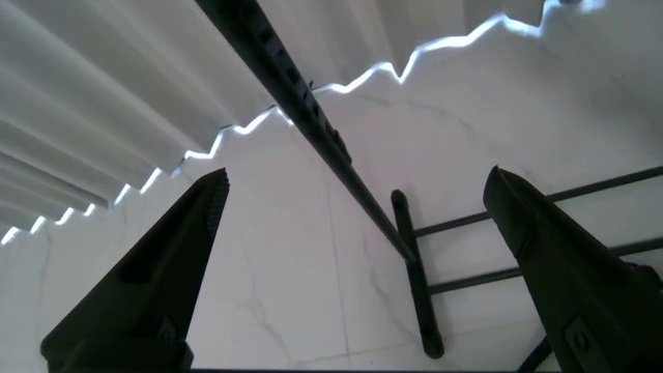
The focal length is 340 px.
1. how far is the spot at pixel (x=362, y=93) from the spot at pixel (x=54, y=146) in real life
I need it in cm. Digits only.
112.2
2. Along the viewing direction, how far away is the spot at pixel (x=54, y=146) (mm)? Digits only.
1204
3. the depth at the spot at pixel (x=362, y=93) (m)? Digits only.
1.181
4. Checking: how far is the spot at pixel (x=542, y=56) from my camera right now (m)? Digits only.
0.966
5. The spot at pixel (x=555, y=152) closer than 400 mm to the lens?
No
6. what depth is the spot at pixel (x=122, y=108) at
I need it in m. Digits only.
1.145
